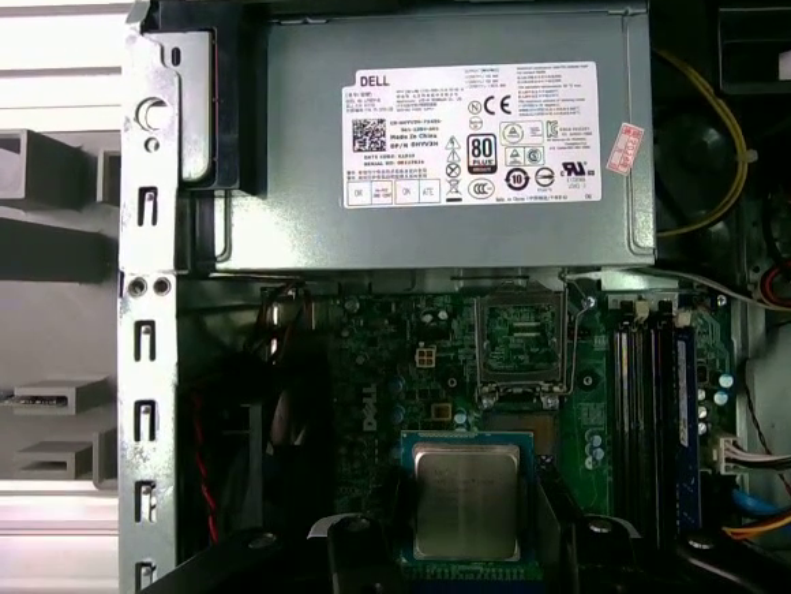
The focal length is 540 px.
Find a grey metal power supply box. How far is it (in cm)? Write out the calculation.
Pixel: (437, 130)
Endpoints: (269, 138), (650, 132)
Span in pixels = sqrt((650 - 269)**2 + (138 - 132)**2) = 381 px
Real span ~ 11.5 cm
Distance from the camera = focal length * real span / span in pixels = 540 * 11.5 / 381 = 16.3 cm
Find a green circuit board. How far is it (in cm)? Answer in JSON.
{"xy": [411, 376], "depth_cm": 30.1}
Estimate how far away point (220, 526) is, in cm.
15.8
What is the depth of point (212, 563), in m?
0.095
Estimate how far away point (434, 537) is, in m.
0.150
